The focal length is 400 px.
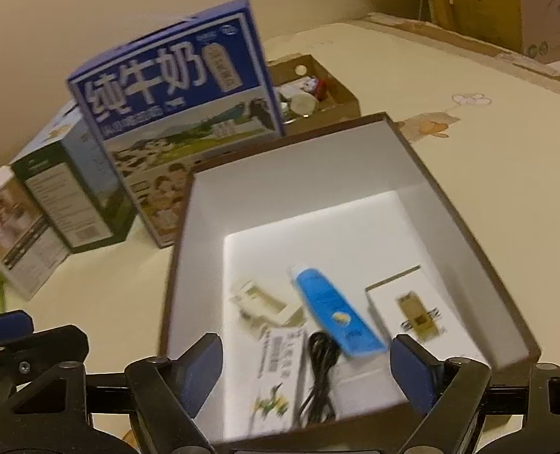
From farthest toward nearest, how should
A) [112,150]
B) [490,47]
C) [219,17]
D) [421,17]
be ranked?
1. [421,17]
2. [490,47]
3. [112,150]
4. [219,17]

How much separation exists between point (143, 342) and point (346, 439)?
1.010 ft

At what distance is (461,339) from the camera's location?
0.293 meters

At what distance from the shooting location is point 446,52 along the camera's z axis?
33.36 inches

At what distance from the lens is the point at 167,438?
0.062 metres

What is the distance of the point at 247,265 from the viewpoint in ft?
1.605

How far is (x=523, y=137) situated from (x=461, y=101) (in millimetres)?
160

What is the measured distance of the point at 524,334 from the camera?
20.2cm

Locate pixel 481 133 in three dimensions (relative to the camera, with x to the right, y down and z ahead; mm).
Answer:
(322, -155, 570)

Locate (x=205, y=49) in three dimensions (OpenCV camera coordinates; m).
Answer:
(-0.083, -0.192, 0.395)

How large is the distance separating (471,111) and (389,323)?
48.2 centimetres

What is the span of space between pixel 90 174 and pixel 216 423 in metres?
0.418

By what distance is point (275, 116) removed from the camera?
0.454 metres

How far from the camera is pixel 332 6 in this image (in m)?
1.210

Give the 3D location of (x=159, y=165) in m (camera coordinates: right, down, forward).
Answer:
(-0.153, -0.078, 0.482)

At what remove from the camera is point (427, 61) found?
2.715 feet

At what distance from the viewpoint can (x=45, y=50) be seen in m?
0.971

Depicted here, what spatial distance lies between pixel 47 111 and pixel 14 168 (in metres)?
0.697

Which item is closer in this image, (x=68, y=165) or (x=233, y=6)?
(x=233, y=6)

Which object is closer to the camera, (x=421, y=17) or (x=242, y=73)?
(x=242, y=73)

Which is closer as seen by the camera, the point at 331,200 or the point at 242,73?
the point at 242,73

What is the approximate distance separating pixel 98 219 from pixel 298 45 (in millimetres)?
839

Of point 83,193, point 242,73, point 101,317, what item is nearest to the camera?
point 242,73
